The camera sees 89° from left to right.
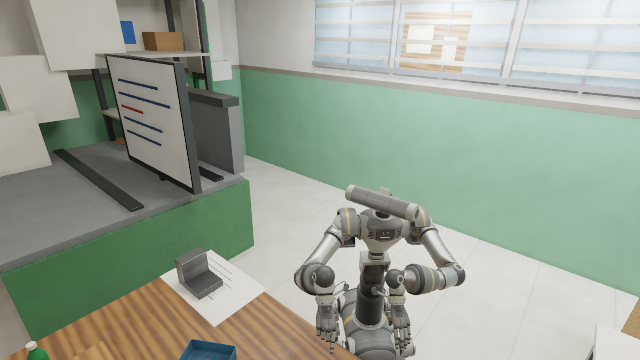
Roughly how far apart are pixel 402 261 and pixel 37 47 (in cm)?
450.1

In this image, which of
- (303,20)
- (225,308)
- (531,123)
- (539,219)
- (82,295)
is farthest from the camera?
(303,20)

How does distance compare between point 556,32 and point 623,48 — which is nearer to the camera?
point 623,48

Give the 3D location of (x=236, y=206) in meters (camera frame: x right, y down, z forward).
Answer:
(-0.819, 0.260, 3.183)

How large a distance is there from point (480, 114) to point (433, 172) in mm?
835

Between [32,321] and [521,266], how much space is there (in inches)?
161.28

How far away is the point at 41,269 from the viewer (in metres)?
2.061

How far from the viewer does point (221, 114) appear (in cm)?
300.6

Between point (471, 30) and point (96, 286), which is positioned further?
point (471, 30)

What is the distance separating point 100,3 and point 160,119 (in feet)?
6.023

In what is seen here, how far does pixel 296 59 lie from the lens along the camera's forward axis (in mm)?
4648

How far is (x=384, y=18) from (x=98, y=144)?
3.694 meters

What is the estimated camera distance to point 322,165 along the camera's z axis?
4.959m

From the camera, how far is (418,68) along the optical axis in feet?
11.676

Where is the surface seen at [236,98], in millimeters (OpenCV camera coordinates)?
(-760, -742, 2955)

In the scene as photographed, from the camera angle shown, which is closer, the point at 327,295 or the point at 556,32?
the point at 327,295

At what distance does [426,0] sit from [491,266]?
2.774 metres

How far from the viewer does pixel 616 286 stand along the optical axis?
9.923 ft

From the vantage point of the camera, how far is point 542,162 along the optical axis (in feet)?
10.170

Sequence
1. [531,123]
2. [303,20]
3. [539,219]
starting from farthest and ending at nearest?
[303,20], [539,219], [531,123]

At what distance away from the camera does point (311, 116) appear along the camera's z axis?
4797 mm

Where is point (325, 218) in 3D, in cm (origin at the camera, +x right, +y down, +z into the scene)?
(6.9, 48.5, 409.0)

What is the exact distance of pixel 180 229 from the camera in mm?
2766
